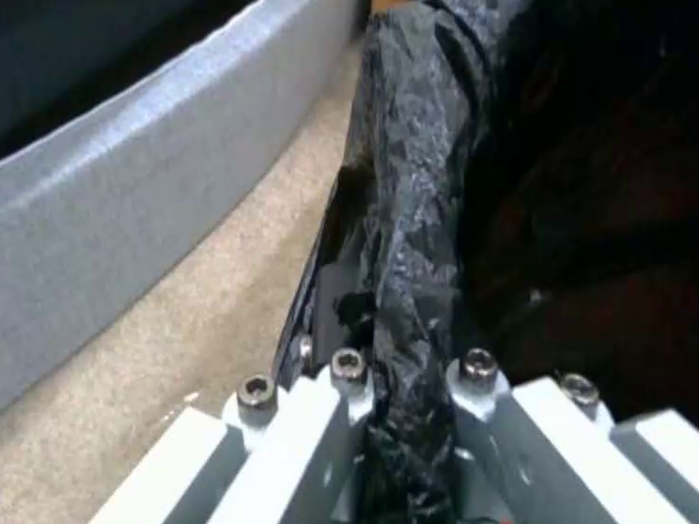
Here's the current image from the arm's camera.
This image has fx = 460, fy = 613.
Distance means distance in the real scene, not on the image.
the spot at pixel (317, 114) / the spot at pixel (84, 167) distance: 16.3 inches
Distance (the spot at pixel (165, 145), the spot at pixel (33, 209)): 5.4 inches
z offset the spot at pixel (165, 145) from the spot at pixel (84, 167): 2.6 inches
